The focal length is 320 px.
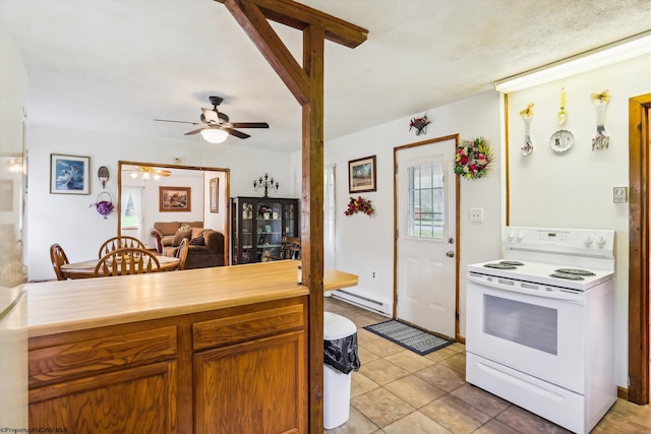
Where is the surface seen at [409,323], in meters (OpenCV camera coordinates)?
(0.95, 1.22, 3.63)

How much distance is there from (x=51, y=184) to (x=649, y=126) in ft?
19.9

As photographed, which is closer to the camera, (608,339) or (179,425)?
(179,425)

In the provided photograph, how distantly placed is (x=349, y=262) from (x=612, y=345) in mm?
2895

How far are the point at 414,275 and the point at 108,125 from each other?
4.21 meters

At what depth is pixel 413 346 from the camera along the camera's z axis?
3.06 meters

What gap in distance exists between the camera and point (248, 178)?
5473 millimetres

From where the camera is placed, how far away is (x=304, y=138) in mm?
1721

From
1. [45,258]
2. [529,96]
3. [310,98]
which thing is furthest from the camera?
[45,258]

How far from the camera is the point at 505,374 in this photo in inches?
85.5

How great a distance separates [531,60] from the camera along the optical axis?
2.30m

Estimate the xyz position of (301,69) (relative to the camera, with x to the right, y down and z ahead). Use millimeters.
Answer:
(-124, -764, 1652)

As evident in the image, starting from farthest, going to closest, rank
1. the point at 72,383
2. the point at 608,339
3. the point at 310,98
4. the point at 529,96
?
the point at 529,96 > the point at 608,339 > the point at 310,98 > the point at 72,383

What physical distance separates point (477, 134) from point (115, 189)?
15.2 ft

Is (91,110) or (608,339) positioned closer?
(608,339)

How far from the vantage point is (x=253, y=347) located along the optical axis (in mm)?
1508

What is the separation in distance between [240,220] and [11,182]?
4518 millimetres

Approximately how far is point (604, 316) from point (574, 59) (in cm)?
175

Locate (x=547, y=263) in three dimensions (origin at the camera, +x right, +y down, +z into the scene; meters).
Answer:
(1.73, 0.36, 2.48)

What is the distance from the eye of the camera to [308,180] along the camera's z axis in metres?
1.67

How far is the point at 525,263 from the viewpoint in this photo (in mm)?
2516

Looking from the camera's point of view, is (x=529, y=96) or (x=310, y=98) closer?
(x=310, y=98)

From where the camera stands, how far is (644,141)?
2090mm
